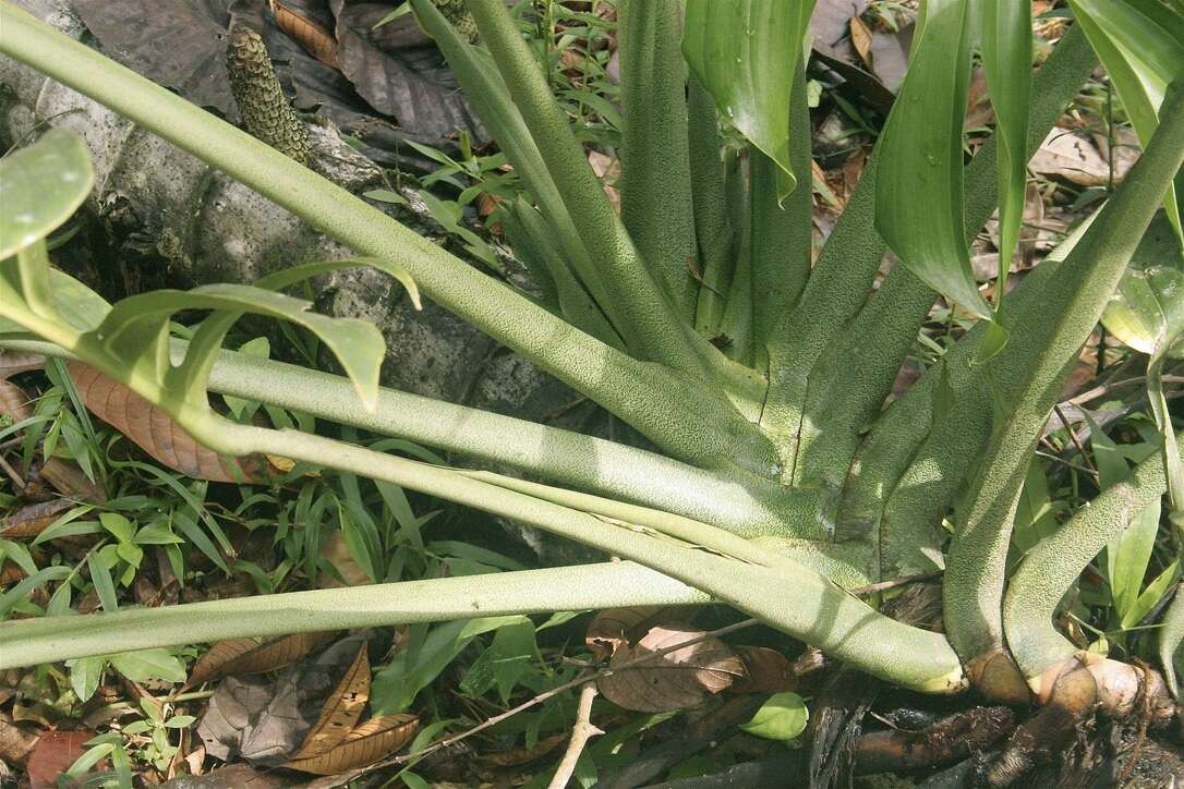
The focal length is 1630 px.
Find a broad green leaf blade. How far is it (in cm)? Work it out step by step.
Position in the image: (780, 717)
Edge pixels: (745, 730), (807, 707)
Span in the image = sqrt((807 - 745)^2 + (730 - 707)^2) = 66 px
Real span: about 2.7 cm
Distance from the camera = focal length * real span / span in the image = 1630 * 2.7 / 66 = 66.7 cm
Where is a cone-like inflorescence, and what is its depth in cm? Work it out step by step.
Position in the image: (263, 96)
Edge pixels: (232, 32), (301, 164)
Span in the image = sqrt((301 - 232)^2 + (164 - 32)^2) = 149 px
Real span: about 7.7 cm
Distance from the camera = focal length * real span / span in the image = 1630 * 7.7 / 149 = 84.2 cm
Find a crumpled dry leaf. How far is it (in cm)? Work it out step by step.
Position in the image: (156, 431)
Edge pixels: (67, 369), (256, 481)
Span in the image = sqrt((256 - 67)^2 + (481 - 369)^2) = 220 px
Real span: about 10.8 cm
Distance from the camera = focal length * real span / span in the image = 1630 * 10.8 / 220 = 80.0 cm
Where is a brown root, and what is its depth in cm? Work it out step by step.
Position in the image: (933, 742)
Edge pixels: (855, 762), (1014, 720)
Span in the image = sqrt((1014 - 855)^2 + (762 - 720)^2) = 164 px
Real span: about 6.7 cm
Distance from the camera = focal length * real span / span in the image = 1630 * 6.7 / 164 = 66.6 cm
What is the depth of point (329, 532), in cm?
82.4
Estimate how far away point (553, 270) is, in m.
0.75
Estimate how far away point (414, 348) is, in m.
0.80
